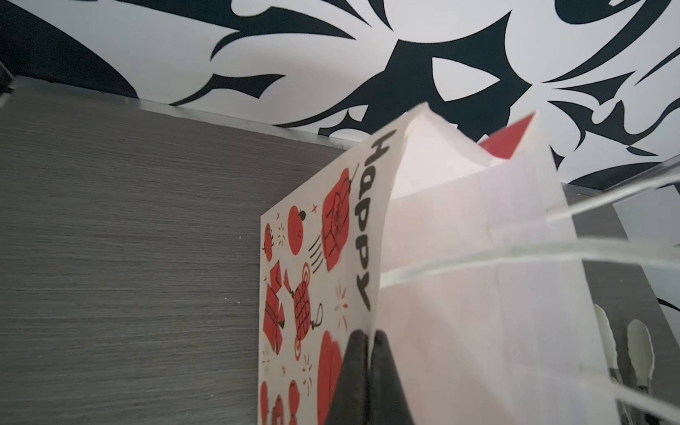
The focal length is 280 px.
* **more distant of pixel (300,5) / pixel (103,135):** Pixel (103,135).
* **sensor-to-pixel (56,175) distance:** 33.8 centimeters.
* **camera depth of pixel (233,335):** 32.6 centimeters.
* **pixel (627,96) camera range:** 40.1 centimeters.
* **depth to pixel (558,97):** 40.4 centimeters.
* **pixel (246,59) depth value:** 36.2 centimeters.
* **d(pixel (56,175), pixel (300,5)):** 32.8 centimeters.
